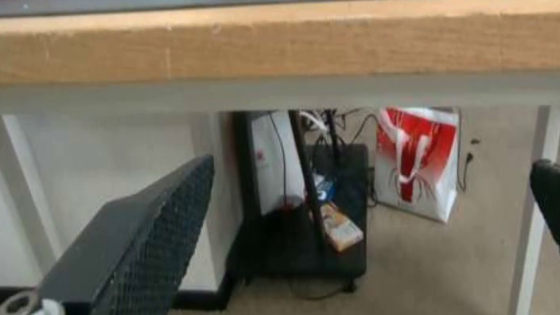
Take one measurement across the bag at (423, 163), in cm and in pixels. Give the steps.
True span ≈ 28.6 cm
Edge pixels: (375, 161), (456, 166)
Apparent span = sqrt((456 - 375)^2 + (166 - 161)^2) = 81 px
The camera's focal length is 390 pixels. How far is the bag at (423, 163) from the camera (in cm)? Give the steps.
Distance = focal length * true span / apparent span = 390 * 28.6 / 81 = 137.7 cm
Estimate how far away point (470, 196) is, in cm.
149.3
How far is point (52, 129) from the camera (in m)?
0.965
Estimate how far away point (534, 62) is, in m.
0.165
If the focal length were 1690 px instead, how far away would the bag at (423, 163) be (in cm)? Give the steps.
Distance = focal length * true span / apparent span = 1690 * 28.6 / 81 = 596.7 cm
